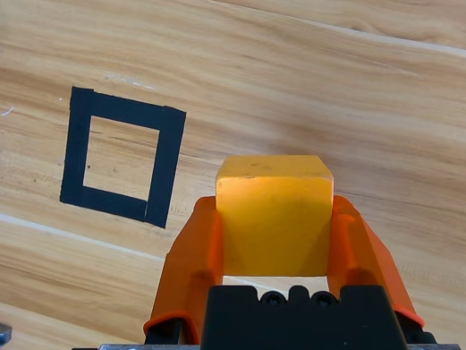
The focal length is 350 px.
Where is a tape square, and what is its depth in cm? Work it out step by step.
Pixel: (122, 155)
Edge pixels: (106, 212), (131, 99)
Span in the image = √((131 − 106)² + (212 − 99)²) = 116 px
True span ≈ 10.1 cm
Depth = focal length × true span / span in the image = 350 × 10.1 / 116 = 30.5 cm
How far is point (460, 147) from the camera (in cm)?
26.4
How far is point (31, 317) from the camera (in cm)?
34.1
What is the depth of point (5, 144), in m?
0.312
